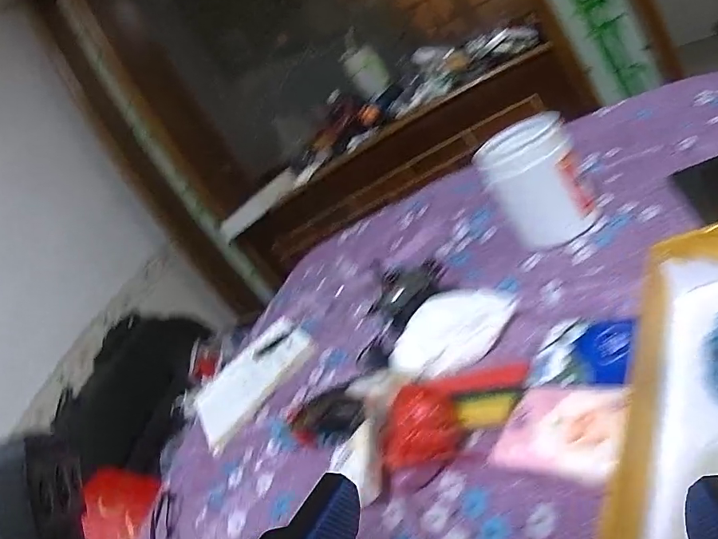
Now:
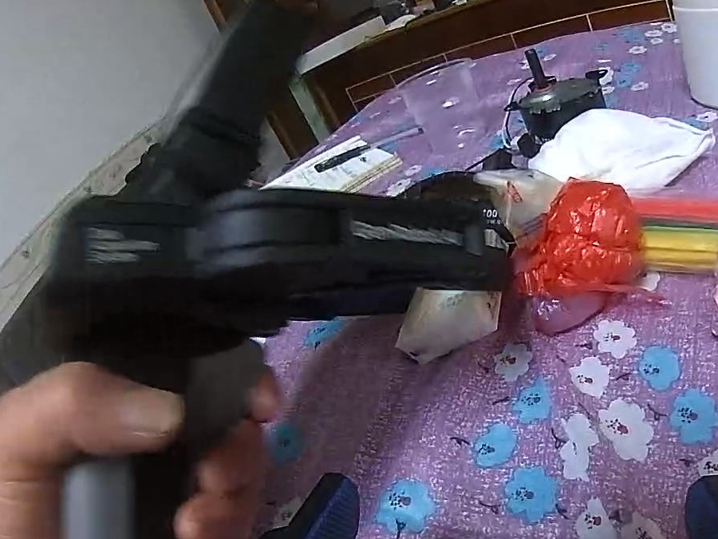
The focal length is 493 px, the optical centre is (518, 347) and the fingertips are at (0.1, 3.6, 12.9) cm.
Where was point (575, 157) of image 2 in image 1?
[417, 349]
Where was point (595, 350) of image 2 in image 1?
[440, 497]
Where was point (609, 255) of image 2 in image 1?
[430, 437]
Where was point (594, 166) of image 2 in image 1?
[432, 351]
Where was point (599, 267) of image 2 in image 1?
[427, 446]
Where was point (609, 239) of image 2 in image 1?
[429, 425]
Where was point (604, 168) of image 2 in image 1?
[440, 349]
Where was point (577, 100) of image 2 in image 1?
[417, 294]
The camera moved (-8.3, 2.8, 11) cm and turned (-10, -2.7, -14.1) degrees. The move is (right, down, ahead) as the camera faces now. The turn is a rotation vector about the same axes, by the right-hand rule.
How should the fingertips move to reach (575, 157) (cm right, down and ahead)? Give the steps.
Same point in image 1: (417, 349)
Lens distortion: small
Without the rotation = (417, 349) rotated by (10, 2.7, 14.1) degrees = (452, 241)
Shift in x = 452 - 575 = -123 px
Pixels from centre = 452 - 518 = -66 px
Depth = (focal length · move right - pixels from centre · move ahead) / shift = (493 · (-8.3) - (-66) · 11) / (-123) = (-4091.9 - (-726)) / (-123) = -3365.9 / (-123) = 27.4 cm
Right of the camera ≈ 3.4 cm
Down from the camera ≈ -11.2 cm
Offset = (right, down, depth) - fingertips = (3.4, -11.2, 27.4) - (0.1, 3.6, 12.9) = (3.3, -14.8, 14.5) cm
Between the fingers? no
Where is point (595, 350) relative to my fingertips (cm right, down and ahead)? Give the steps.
Same point in image 1: (440, 497)
Lens distortion: small
Without the rotation = (440, 497) rotated by (10, 2.7, 14.1) degrees = (443, 387)
Shift in x = 443 - 595 = -152 px
Pixels from centre = 443 - 518 = -75 px
Depth = (focal length · move right - pixels from centre · move ahead) / shift = (493 · (-8.3) - (-75) · 11) / (-152) = (-4091.9 - (-825)) / (-152) = -3266.9 / (-152) = 21.5 cm
Right of the camera = (x - centre x) · depth / focal length = (595 - 518) · 21.5 / 493 = 3.4 cm
Down from the camera = (y - centre y) · depth / focal length = (350 - 347) · 21.5 / 493 = 0.1 cm
Offset = (right, down, depth) - fingertips = (3.4, 0.1, 21.5) - (0.1, 3.6, 12.9) = (3.3, -3.5, 8.6) cm
Between the fingers? no
